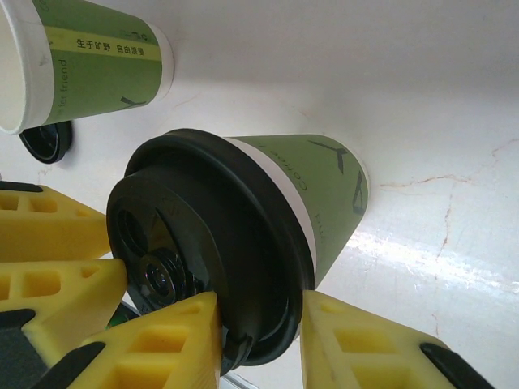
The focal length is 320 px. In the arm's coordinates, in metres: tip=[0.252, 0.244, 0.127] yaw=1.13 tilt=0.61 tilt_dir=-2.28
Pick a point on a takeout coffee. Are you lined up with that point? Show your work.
Takeout coffee: at (325, 203)
Going straight down, the gripper lands at: (262, 308)
Offset right in the image ≈ 0.000 m
Offset up in the image ≈ 0.021 m
Image right, in the arm's axes = (cos(yaw), sin(yaw)) = (cos(1.13), sin(1.13)) = (0.427, 0.904)
Image up, in the arm's axes = (-sin(yaw), cos(yaw)) = (-0.904, 0.427)
Move = offset right × image right + offset up × image up = 0.000 × (0.427, 0.904) + 0.021 × (-0.904, 0.427) = (-0.019, 0.009) m
Target = tip + move = (0.252, 0.244) + (-0.019, 0.009) = (0.233, 0.253) m
Length of the move = √((-0.019)² + 0.009²) = 0.021 m
Lined up (within 0.02 m)? 0.021 ≥ 0.02, so no
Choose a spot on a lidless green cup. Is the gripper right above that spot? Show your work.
Lidless green cup: at (89, 49)
Going straight down, the gripper lands at: (262, 308)
Offset right in the image ≈ -0.152 m
Offset up in the image ≈ 0.085 m
Image right, in the arm's axes = (cos(yaw), sin(yaw)) = (cos(1.13), sin(1.13)) = (0.427, 0.904)
Image up, in the arm's axes = (-sin(yaw), cos(yaw)) = (-0.904, 0.427)
Move = offset right × image right + offset up × image up = -0.152 × (0.427, 0.904) + 0.085 × (-0.904, 0.427) = (-0.142, -0.101) m
Target = tip + move = (0.252, 0.244) + (-0.142, -0.101) = (0.110, 0.143) m
Length of the move = √((-0.142)² + (-0.101)²) = 0.174 m
Lined up (within 0.02 m)? 0.174 ≥ 0.02, so no
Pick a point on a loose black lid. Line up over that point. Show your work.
Loose black lid: at (45, 142)
Going straight down, the gripper lands at: (262, 308)
Offset right in the image ≈ -0.381 m
Offset up in the image ≈ 0.003 m
Image right, in the arm's axes = (cos(yaw), sin(yaw)) = (cos(1.13), sin(1.13)) = (0.427, 0.904)
Image up, in the arm's axes = (-sin(yaw), cos(yaw)) = (-0.904, 0.427)
Move = offset right × image right + offset up × image up = -0.381 × (0.427, 0.904) + 0.003 × (-0.904, 0.427) = (-0.165, -0.343) m
Target = tip + move = (0.252, 0.244) + (-0.165, -0.343) = (0.087, -0.099) m
Length of the move = √((-0.165)² + (-0.343)²) = 0.381 m
Lined up already (within 0.02 m)? 0.381 ≥ 0.02, so no
